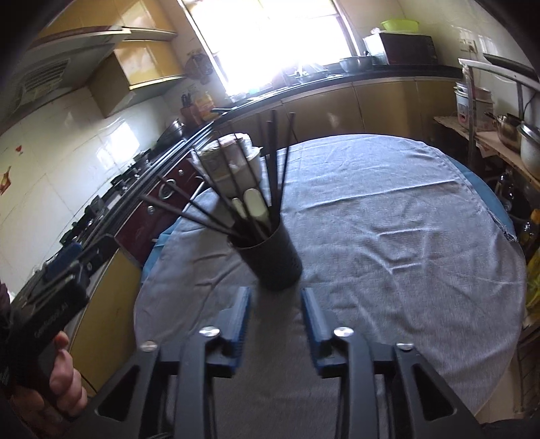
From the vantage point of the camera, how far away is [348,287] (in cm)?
27.0

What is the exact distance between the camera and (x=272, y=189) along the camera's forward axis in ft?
0.878

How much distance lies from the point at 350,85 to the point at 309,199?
947 millimetres

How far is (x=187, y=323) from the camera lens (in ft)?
1.074

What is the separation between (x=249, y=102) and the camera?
110.8cm

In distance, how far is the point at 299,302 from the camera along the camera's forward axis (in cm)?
28.5

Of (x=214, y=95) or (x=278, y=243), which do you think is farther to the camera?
(x=214, y=95)

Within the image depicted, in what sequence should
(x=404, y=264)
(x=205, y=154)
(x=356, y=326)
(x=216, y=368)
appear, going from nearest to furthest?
(x=216, y=368) → (x=356, y=326) → (x=404, y=264) → (x=205, y=154)

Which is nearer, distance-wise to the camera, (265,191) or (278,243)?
(278,243)

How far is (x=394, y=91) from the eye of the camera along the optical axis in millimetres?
824

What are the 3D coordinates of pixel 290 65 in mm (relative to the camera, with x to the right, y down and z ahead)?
(128, -1301, 1161)

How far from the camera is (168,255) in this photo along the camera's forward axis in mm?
507

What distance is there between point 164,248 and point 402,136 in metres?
1.387

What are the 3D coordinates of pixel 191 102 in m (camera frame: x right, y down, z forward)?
(-0.695, -1.152, 1.386)

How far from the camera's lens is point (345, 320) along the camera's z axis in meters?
0.239

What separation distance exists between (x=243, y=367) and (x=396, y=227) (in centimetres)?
31.8

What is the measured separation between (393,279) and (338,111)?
1102 mm
